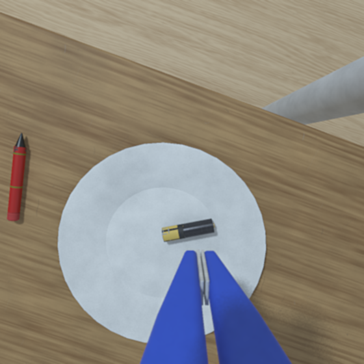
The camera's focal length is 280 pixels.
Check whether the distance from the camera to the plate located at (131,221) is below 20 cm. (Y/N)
N

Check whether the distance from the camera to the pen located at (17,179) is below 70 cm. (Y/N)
Y

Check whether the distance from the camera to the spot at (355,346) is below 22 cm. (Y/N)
N

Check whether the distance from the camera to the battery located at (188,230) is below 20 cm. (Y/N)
N

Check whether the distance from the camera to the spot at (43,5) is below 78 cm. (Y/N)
N

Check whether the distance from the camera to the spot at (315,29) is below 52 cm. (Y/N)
N

